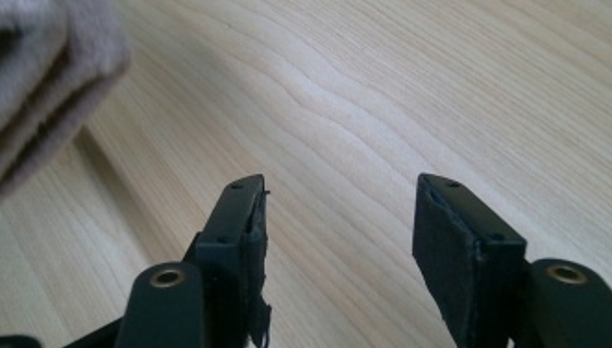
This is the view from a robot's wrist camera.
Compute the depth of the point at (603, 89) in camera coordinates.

187 mm

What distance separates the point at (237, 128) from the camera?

201 mm

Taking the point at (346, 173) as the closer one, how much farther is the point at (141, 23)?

53 mm

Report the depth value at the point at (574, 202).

168 mm

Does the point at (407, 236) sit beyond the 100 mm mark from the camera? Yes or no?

yes

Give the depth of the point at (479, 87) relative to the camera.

195 mm

